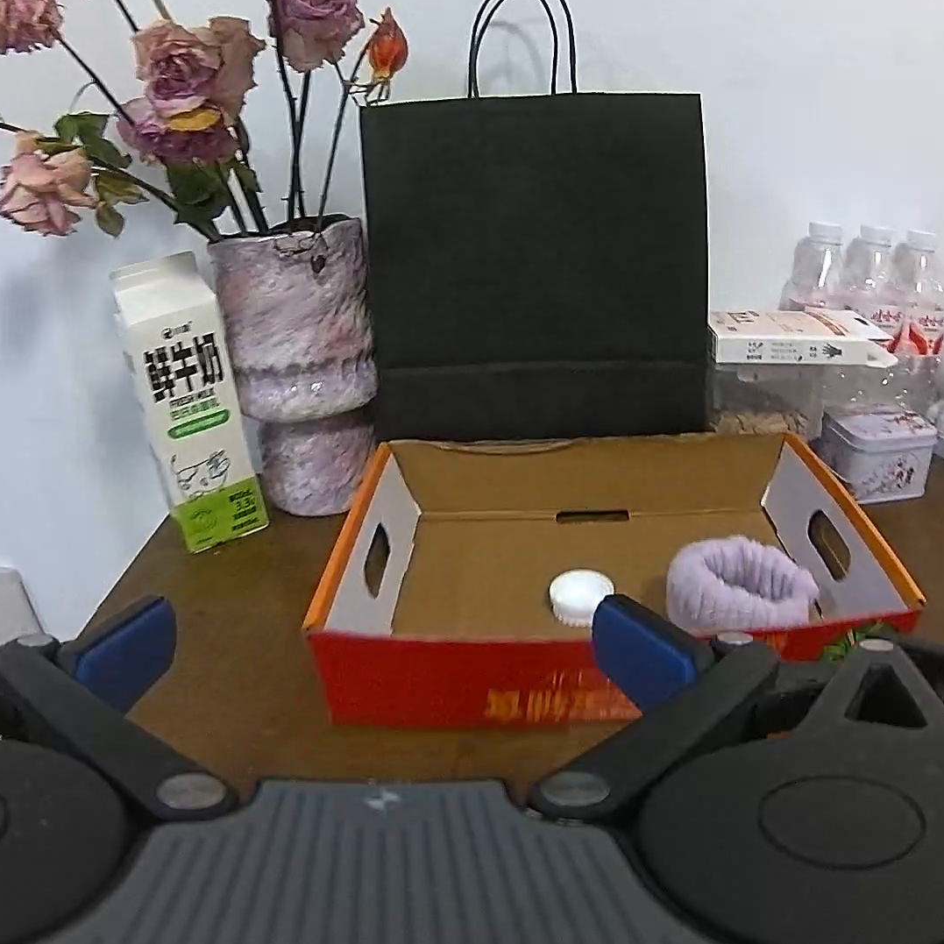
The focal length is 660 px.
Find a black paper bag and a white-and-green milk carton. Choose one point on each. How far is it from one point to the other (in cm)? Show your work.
Black paper bag: at (542, 252), depth ~ 44.7 cm
White-and-green milk carton: at (166, 308), depth ~ 45.9 cm
Gap across the image ~ 27.6 cm
Depth gap = 45.9 - 44.7 = 1.2 cm
Total distance = sqrt(gap across the image**2 + depth gap**2) = sqrt(27.6**2 + 1.2**2) = 27.6 cm
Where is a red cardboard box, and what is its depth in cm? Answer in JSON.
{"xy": [434, 660], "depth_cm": 30.0}
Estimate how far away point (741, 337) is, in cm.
42.7
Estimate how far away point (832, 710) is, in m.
0.065
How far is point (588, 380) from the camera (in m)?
0.475
